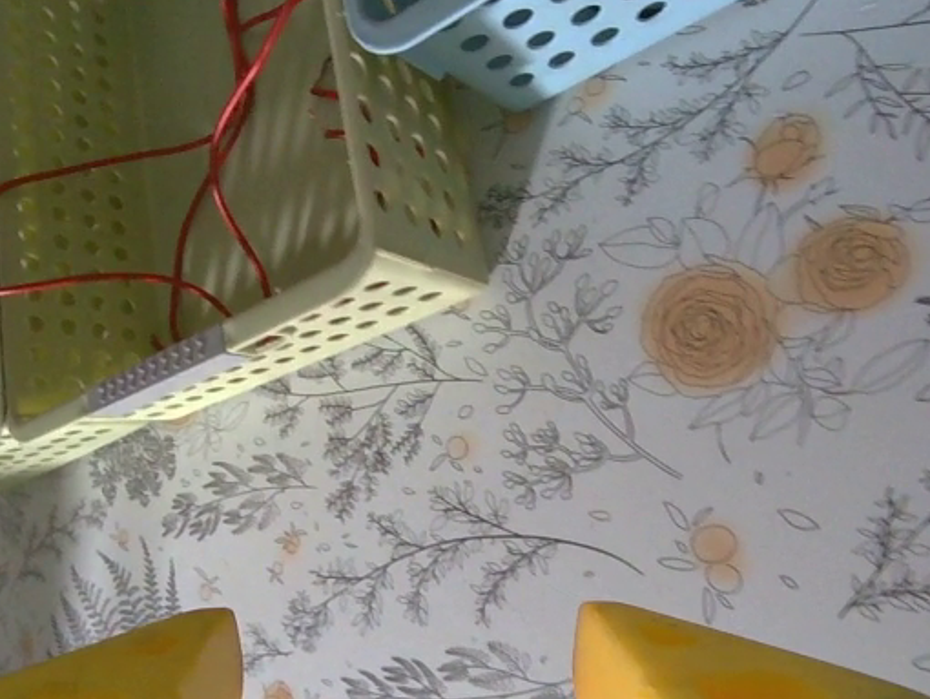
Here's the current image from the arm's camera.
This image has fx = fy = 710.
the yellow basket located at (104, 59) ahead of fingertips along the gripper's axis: 14 inches
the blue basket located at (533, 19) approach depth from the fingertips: 6 inches
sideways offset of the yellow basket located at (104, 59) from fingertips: Left by 6 inches
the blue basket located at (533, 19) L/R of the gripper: Right
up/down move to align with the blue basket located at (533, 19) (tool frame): Up by 3 inches
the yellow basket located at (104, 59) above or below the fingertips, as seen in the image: Above
